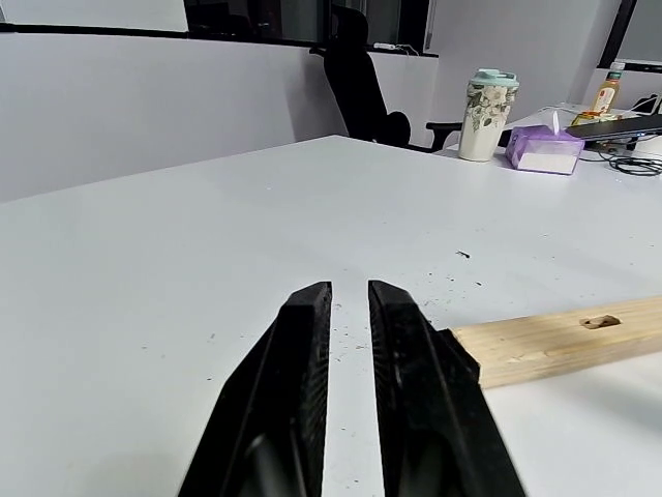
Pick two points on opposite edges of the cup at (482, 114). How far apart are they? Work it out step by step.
Actual size: about 7.4 cm
Edges: (465, 110), (505, 121)
Size in the image = sqrt((505 - 465)^2 + (121 - 110)^2) = 41 px
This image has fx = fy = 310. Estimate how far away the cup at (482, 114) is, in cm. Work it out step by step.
Distance = focal length * actual size / size in the image = 310 * 7.4 / 41 = 56.0 cm
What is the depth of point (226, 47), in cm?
106.4
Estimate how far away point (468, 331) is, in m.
0.201
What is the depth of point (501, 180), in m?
0.518
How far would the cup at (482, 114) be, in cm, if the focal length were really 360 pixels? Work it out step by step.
Distance = focal length * actual size / size in the image = 360 * 7.4 / 41 = 65.0 cm
